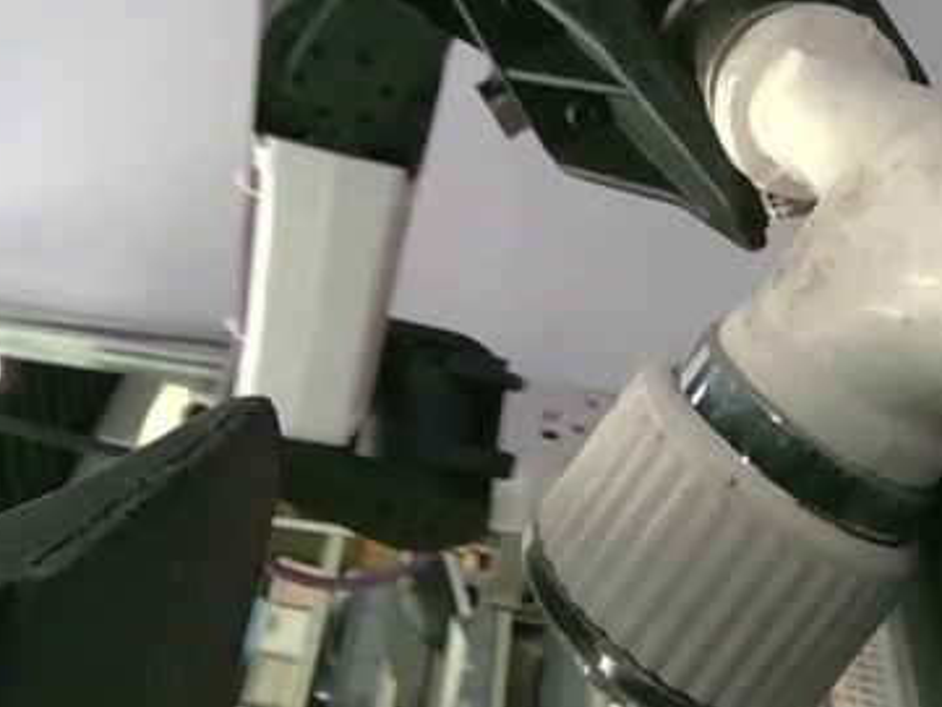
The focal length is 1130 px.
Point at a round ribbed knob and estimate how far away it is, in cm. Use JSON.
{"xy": [716, 601], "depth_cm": 10.6}
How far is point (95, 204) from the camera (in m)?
0.85
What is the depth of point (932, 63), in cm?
76.6
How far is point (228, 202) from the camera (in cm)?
84.7
